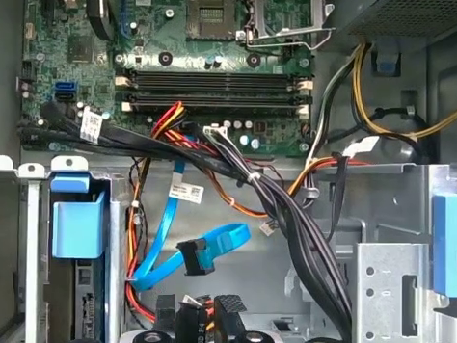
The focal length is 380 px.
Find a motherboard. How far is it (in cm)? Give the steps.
Location: (139, 14)
Edge pixels: (24, 38), (301, 44)
Span in pixels = sqrt((301 - 24)^2 + (44 - 38)^2) = 277 px
Real span: about 22.9 cm
Depth = focal length * real span / span in pixels = 380 * 22.9 / 277 = 31.4 cm
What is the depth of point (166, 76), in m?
0.32
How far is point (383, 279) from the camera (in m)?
0.18
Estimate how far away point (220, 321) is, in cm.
13.5
